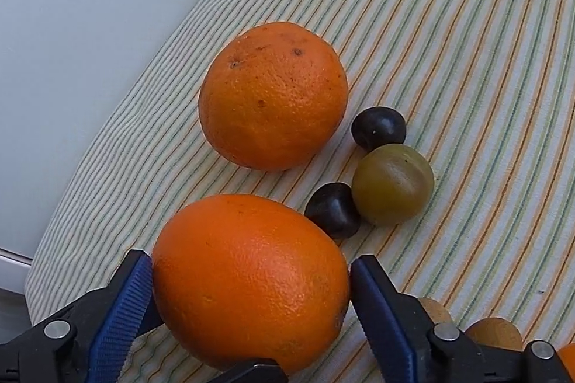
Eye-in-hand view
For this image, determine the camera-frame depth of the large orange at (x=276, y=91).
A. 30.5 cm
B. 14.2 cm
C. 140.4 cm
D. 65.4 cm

B. 14.2 cm

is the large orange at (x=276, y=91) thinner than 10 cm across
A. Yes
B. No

A. Yes

